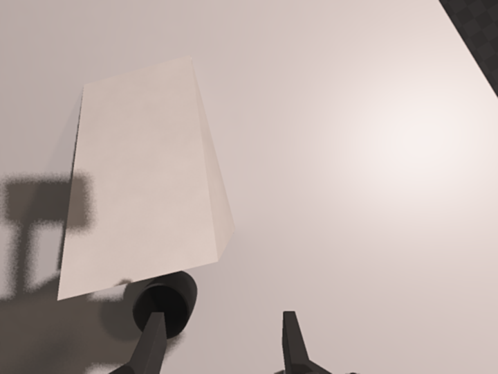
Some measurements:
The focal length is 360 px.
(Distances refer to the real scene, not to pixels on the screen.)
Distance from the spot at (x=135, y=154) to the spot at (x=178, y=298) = 5.9 inches
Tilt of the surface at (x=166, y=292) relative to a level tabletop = 0 deg
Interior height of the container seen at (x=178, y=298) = 1.9 inches
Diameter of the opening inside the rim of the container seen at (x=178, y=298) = 1.8 inches
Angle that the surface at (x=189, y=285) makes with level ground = 86 deg
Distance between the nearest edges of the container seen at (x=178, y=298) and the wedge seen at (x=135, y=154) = 0.8 inches
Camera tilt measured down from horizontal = 86 deg
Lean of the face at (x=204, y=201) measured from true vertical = 54 deg
